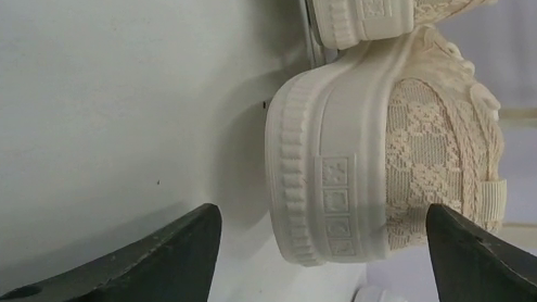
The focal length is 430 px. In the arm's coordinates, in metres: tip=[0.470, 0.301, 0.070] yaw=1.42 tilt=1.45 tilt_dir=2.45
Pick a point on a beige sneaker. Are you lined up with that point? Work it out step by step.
Beige sneaker: pixel (382, 134)
Going straight down, the gripper lands at: (322, 214)
Offset right in the image ≈ 0.002 m
Offset up in the image ≈ 0.028 m
Image right, in the arm's axes = (cos(yaw), sin(yaw)) = (cos(1.42), sin(1.42)) = (0.150, 0.989)
Image up, in the arm's axes = (-sin(yaw), cos(yaw)) = (-0.989, 0.150)
Move = offset right * image right + offset up * image up = 0.002 * (0.150, 0.989) + 0.028 * (-0.989, 0.150) = (-0.027, 0.006) m
Target = tip + move = (0.470, 0.301) + (-0.027, 0.006) = (0.443, 0.307) m
Length of the move = sqrt((-0.027)^2 + 0.006^2) = 0.028 m
Lined up (within 0.02 m)? 0.028 >= 0.02, so no
